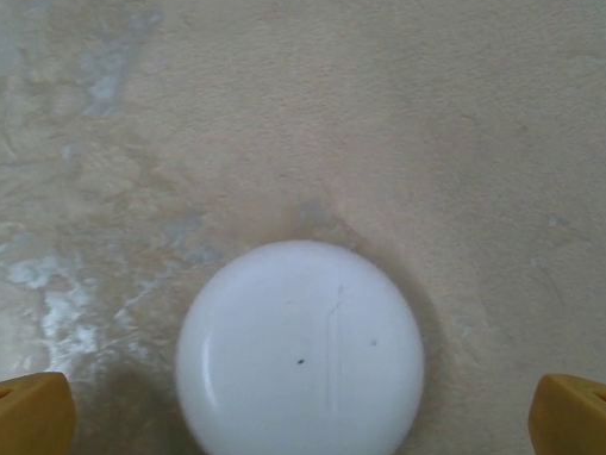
Along the camera's viewing axis, the surface at (156, 163) is 11.6 centimetres out.
From where the picture was taken, the surface at (160, 192) is about 11.4 centimetres away.
From where the picture was taken, the surface at (411, 442) is about 10.2 centimetres away.
The distance between the lens and the surface at (523, 316) is 11.0 centimetres.
Relative to the camera, the surface at (591, 23) sits at a depth of 13.0 centimetres.
Between the surface at (226, 290) and the surface at (295, 6), the object deeper in the scene is the surface at (295, 6).
